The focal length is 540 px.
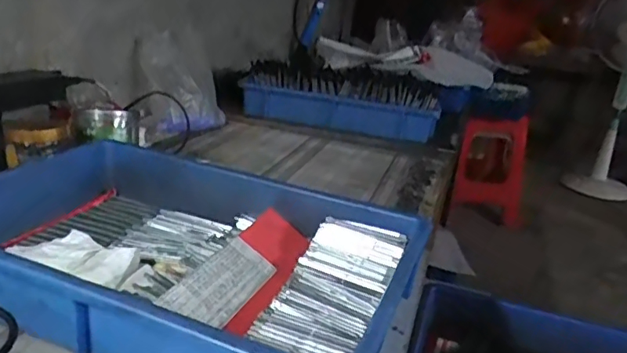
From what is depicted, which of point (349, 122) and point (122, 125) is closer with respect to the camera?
point (122, 125)

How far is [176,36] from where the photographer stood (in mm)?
1095

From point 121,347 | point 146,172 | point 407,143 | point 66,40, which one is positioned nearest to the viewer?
point 121,347

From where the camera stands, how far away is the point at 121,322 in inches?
15.42

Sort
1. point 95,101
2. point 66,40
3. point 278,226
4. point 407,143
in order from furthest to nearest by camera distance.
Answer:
point 407,143 > point 66,40 > point 95,101 > point 278,226

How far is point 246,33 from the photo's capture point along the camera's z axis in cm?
157.6

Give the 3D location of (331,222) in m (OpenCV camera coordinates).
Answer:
(0.020, 0.051, 0.600)

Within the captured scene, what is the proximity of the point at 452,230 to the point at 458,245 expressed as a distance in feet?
0.226

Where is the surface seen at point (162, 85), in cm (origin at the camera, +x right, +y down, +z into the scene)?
(-29.2, -17.5, 104.8)

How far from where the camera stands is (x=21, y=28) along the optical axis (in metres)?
0.796

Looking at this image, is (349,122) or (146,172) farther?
(349,122)

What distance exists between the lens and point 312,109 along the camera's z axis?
4.009ft

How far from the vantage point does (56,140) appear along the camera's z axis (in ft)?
2.133

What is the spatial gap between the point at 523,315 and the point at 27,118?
69.3cm

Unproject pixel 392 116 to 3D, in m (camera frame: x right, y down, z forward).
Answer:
(0.173, -0.131, 1.186)

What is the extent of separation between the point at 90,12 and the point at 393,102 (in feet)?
2.111

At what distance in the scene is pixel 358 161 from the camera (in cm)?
101.8

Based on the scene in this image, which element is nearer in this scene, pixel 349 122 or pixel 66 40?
pixel 66 40

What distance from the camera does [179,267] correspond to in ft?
1.845

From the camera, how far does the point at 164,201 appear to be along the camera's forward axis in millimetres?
703

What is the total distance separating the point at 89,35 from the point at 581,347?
884 millimetres

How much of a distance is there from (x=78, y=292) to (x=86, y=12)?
656mm

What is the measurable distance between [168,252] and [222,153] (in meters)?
0.403
